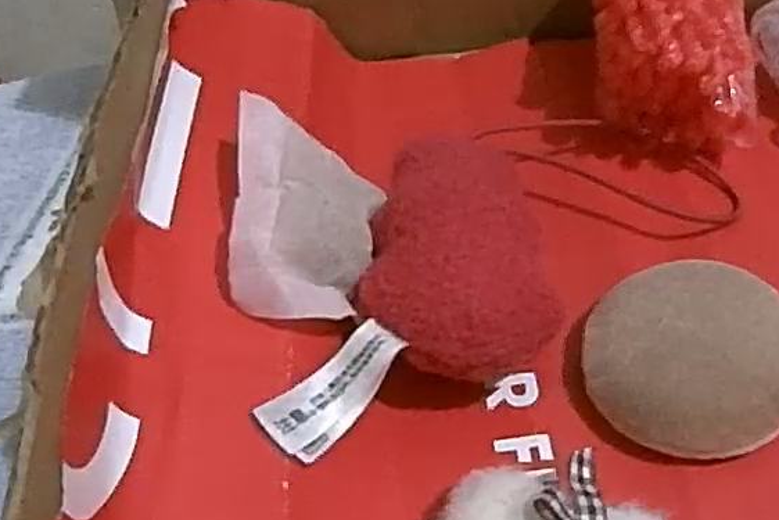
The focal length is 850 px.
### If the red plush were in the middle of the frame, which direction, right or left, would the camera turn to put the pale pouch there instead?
left

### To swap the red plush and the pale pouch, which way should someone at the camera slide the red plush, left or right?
left

